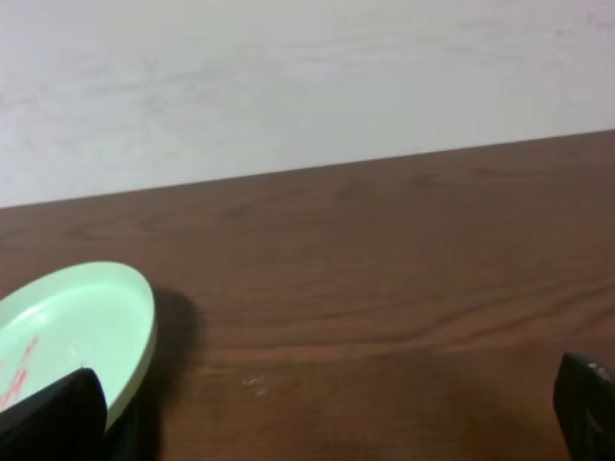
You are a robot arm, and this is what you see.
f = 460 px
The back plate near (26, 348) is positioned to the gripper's left.
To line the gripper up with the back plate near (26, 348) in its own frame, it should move 9 in left and 6 in down.
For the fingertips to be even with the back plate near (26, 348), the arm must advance 8 in.
